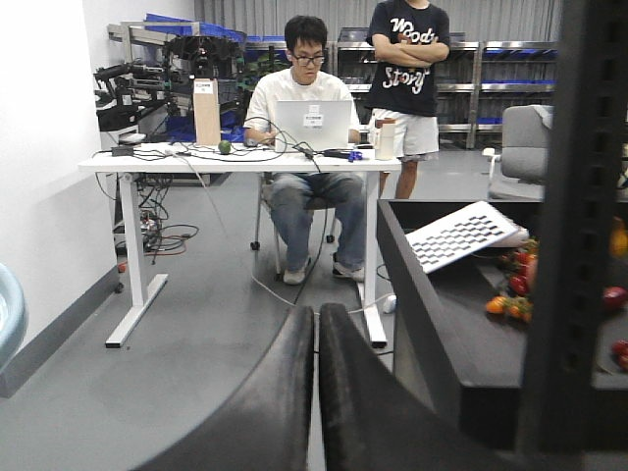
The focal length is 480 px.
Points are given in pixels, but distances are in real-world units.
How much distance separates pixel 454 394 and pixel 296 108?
1.579m

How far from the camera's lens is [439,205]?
1.170m

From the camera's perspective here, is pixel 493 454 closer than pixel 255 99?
Yes

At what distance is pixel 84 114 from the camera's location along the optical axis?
84.06 inches

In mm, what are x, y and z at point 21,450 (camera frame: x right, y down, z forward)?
(-833, 666, 1413)

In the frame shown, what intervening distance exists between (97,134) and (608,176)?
7.432ft

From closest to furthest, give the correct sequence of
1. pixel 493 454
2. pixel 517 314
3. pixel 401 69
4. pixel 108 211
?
1. pixel 493 454
2. pixel 517 314
3. pixel 108 211
4. pixel 401 69

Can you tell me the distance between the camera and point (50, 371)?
70.43 inches

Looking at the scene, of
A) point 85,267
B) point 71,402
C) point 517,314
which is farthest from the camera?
point 85,267

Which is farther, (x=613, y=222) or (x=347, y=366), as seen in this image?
(x=613, y=222)

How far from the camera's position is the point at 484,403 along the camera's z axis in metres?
0.491

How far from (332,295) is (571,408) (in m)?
1.996

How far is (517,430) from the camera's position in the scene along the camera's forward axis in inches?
17.65

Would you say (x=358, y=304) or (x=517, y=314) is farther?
(x=358, y=304)

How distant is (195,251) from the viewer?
2.976 metres

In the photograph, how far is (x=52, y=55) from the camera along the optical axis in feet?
6.188

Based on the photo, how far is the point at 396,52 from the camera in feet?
9.045

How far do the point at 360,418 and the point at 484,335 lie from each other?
70.7cm

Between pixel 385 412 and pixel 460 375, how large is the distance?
0.476 meters

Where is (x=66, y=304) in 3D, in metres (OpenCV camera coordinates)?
(-0.995, 0.345, 2.002)

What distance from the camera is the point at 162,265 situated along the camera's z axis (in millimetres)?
2772

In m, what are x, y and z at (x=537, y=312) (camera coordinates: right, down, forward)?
(0.190, 0.078, 0.413)

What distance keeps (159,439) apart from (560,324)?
1.374 m
